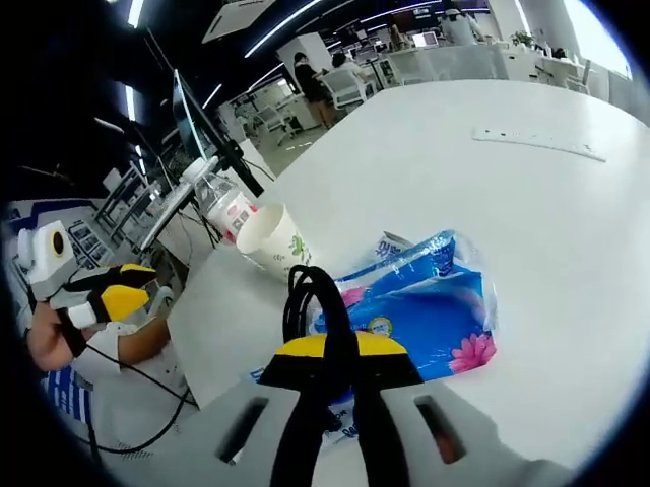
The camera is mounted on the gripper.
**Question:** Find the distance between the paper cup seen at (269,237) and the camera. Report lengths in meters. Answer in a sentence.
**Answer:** Along the camera's viewing axis, the paper cup seen at (269,237) is 0.197m out.

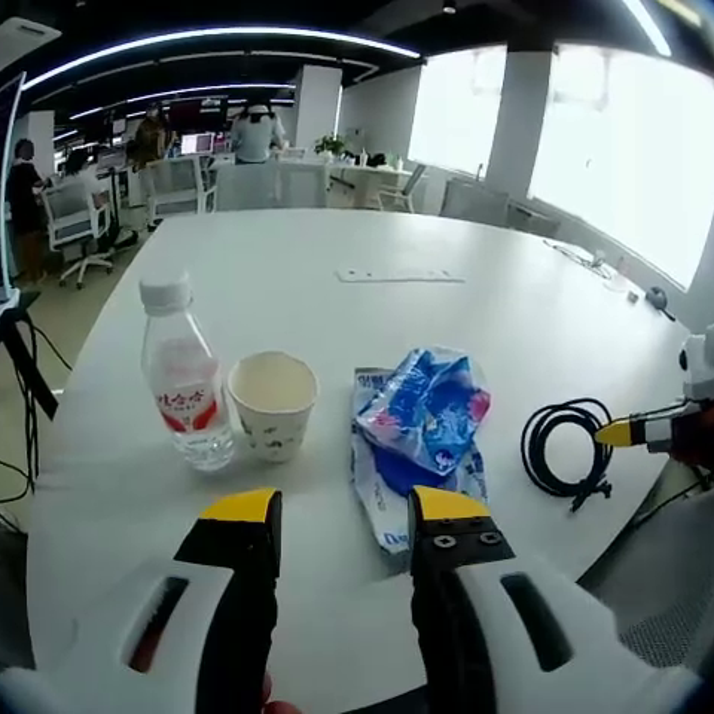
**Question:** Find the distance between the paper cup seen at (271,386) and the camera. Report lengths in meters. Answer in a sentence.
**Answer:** Along the camera's viewing axis, the paper cup seen at (271,386) is 0.265m out.

